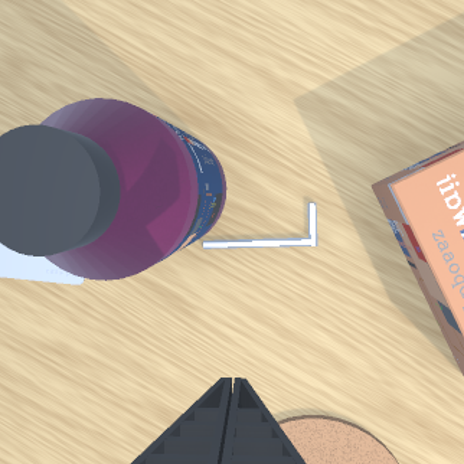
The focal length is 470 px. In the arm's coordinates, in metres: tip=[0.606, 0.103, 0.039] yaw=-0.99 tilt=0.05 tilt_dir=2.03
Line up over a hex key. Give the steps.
Hex key: at (275, 241)
Where the gripper would land: (247, 340)
Error right in the image ≈ 0.014 m
Error up in the image ≈ 0.050 m
Image right, in the arm's axes = (cos(yaw), sin(yaw)) = (cos(-0.99), sin(-0.99)) = (0.549, -0.836)
Image up, in the arm's axes = (-sin(yaw), cos(yaw)) = (0.836, 0.549)
Move = error right * image right + error up * image up = 0.014 * (0.549, -0.836) + 0.050 * (0.836, 0.549) = (0.049, 0.016) m
Target = tip + move = (0.606, 0.103) + (0.049, 0.016) = (0.655, 0.119) m
Distance to move = sqrt(0.049^2 + 0.016^2) = 0.052 m
Already lined up (within 0.02 m)? 0.052 >= 0.02, so no
